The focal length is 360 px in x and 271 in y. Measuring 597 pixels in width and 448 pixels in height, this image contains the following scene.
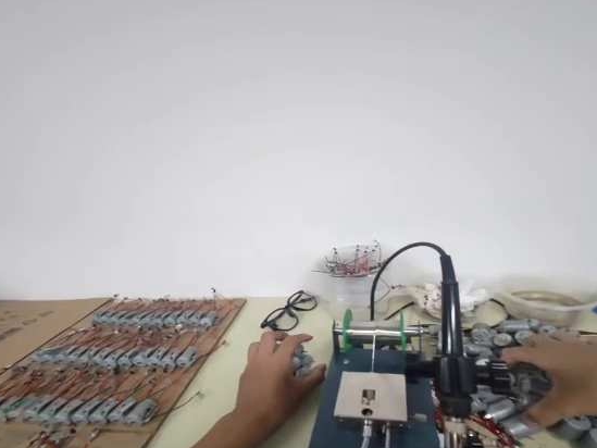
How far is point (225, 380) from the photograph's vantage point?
482mm

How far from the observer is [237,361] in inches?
20.92

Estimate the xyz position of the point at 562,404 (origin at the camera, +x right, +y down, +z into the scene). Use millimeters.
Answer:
(229, 209, 279)

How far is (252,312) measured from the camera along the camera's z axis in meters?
0.673

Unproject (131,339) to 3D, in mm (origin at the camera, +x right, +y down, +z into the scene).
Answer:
(-287, 266, 600)

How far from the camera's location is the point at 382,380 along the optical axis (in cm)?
33.1

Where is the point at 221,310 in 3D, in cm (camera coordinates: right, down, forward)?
(-15.1, 22.5, 67.9)

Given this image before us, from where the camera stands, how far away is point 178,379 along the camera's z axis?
1.578ft

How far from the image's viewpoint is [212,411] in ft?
1.423

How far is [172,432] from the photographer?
401 mm

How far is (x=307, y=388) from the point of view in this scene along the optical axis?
40.3 cm

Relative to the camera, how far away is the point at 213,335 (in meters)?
0.590

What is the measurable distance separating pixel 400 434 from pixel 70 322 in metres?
0.705
